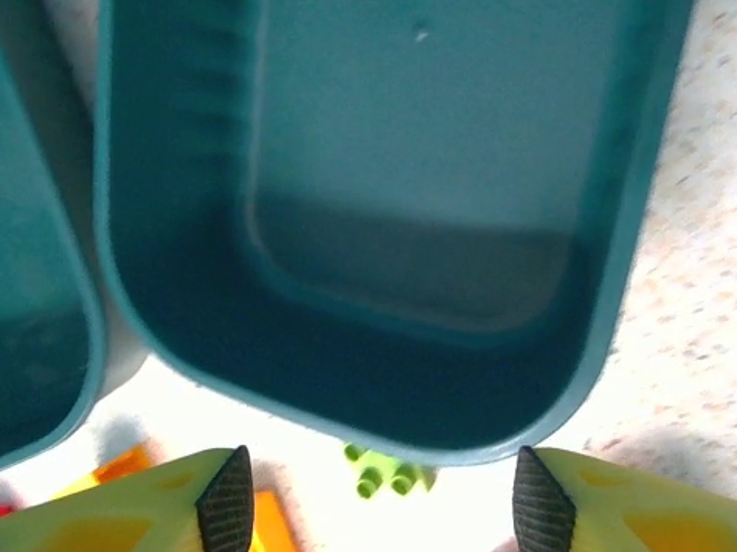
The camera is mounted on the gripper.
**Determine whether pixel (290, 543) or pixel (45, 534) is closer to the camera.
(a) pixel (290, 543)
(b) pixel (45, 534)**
(b) pixel (45, 534)

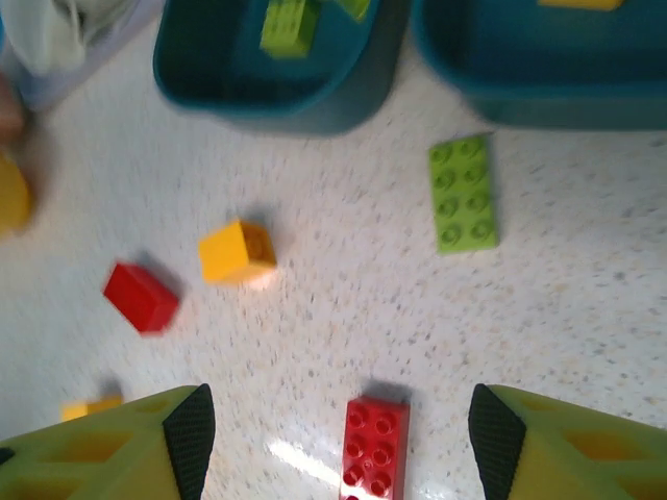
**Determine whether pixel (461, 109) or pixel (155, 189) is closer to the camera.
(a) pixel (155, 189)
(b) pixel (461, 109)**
(b) pixel (461, 109)

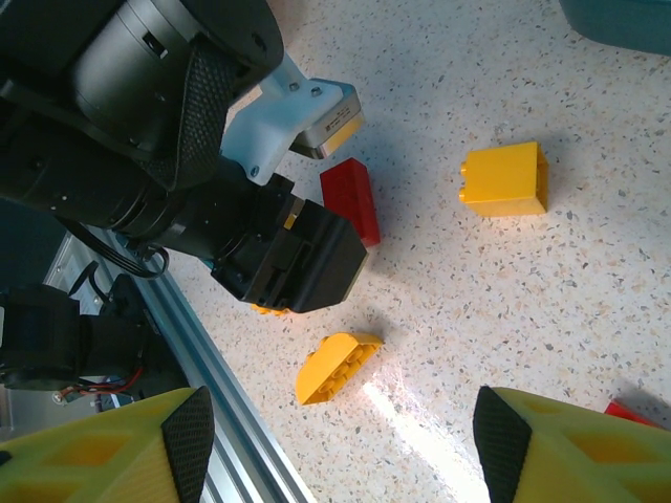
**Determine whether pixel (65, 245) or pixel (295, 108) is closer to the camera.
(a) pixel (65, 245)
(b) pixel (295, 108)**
(b) pixel (295, 108)

